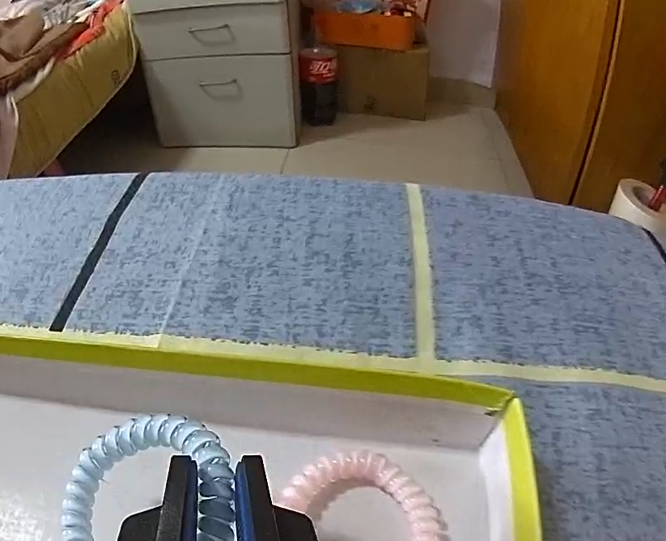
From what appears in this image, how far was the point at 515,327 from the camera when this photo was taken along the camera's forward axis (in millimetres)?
201

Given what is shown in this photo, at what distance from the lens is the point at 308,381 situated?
0.478 ft

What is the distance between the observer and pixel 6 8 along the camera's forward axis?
1.051 meters

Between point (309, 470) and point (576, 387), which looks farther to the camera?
point (576, 387)

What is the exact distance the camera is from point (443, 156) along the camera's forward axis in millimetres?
1327

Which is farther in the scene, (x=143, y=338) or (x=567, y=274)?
(x=567, y=274)

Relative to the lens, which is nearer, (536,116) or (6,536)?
(6,536)

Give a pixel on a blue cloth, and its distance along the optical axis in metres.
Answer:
(296, 242), 0.229 metres

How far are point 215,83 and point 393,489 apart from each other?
121.0 cm

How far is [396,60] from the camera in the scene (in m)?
1.345

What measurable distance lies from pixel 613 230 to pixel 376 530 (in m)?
0.220

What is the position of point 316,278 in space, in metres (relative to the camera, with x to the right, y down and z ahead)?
(-0.007, 0.003, 0.214)

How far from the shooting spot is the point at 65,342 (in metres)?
0.145

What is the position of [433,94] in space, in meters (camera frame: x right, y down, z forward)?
(0.359, -0.593, 1.592)

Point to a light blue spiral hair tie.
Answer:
(131,445)

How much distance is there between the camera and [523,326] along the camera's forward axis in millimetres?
201

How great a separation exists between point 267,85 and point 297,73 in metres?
0.111

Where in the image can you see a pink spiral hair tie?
[377,517]

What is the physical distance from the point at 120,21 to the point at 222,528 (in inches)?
49.75

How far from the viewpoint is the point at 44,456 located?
143mm
